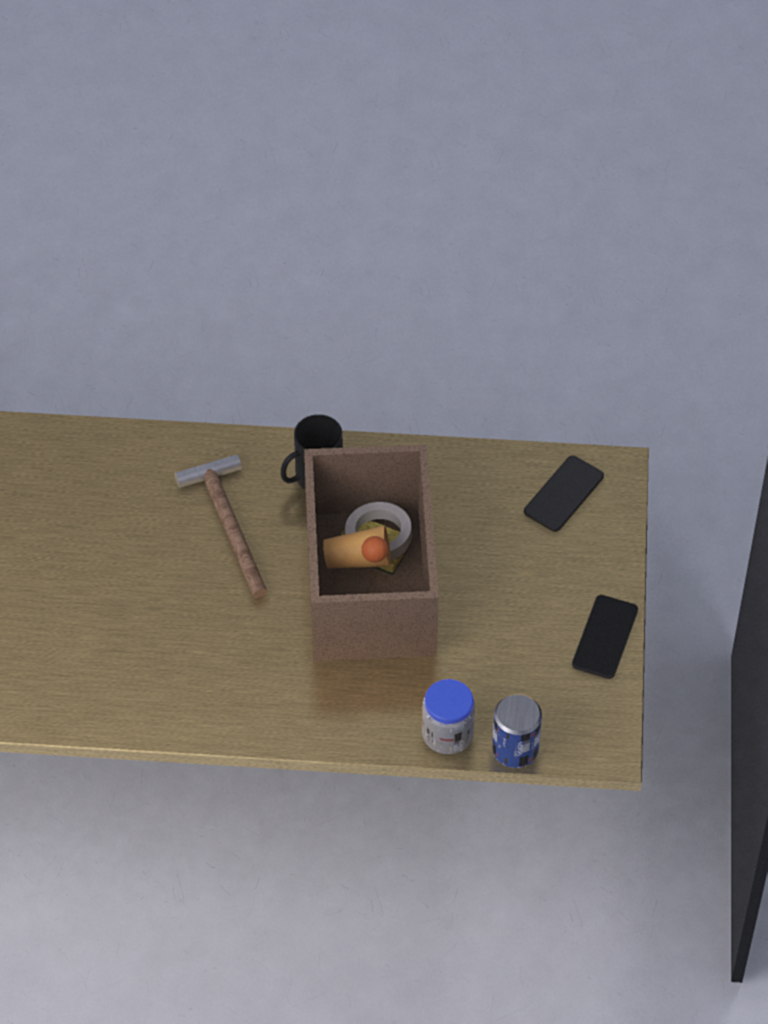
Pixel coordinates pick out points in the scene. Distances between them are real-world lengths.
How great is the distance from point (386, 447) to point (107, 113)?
5.964 ft

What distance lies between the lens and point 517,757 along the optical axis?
456.6cm

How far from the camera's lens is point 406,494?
4.842 metres

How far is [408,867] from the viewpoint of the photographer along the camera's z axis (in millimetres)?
5230

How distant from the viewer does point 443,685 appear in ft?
14.967

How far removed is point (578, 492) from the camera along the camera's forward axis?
4.897 m

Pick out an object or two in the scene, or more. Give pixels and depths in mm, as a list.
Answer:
- ball (374, 549): 4655 mm
- jar (448, 716): 4529 mm

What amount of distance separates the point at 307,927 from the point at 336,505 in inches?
31.76

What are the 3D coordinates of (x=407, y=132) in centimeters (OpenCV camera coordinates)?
(5.0, -81.4, 626.0)

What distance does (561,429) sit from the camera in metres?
5.800

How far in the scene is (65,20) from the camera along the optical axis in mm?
6452

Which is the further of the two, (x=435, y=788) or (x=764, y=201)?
(x=764, y=201)

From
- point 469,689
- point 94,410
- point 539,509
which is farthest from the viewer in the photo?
point 94,410

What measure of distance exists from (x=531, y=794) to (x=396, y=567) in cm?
70.7

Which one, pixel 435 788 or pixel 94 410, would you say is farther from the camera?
pixel 94 410

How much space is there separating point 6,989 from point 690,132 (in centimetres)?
241.1

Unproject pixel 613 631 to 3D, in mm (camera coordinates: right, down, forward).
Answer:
(372, 194, 4736)

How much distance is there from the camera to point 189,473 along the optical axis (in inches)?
192.75
